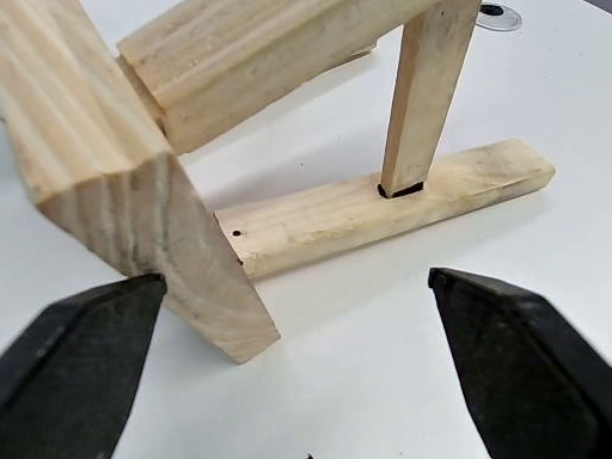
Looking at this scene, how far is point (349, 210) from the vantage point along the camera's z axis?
0.675 ft

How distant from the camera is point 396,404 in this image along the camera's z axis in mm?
157

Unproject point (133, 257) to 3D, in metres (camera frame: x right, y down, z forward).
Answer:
(-0.043, 0.007, 0.091)

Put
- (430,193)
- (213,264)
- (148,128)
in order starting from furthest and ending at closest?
(430,193), (213,264), (148,128)

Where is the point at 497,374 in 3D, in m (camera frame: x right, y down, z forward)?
(0.037, 0.028, 0.070)

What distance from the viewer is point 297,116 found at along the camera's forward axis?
0.270m

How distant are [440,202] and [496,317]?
0.151 metres

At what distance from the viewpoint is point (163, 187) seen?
80 millimetres

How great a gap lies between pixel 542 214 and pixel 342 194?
0.410 feet

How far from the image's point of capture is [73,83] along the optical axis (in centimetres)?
8.0

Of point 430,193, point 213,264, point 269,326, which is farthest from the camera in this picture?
point 430,193

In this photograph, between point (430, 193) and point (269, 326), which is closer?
point (269, 326)

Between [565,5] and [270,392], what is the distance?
44.5 centimetres

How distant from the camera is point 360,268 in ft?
0.658

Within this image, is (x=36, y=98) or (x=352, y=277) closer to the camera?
(x=36, y=98)

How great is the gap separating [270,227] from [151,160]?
0.126 metres

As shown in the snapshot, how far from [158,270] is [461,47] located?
0.151 metres

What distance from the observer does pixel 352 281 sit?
19.5 centimetres

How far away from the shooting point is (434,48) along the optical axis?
153 millimetres

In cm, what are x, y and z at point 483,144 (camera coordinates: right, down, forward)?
(12.5, -6.0, 25.6)

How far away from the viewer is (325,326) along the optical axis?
0.589 ft
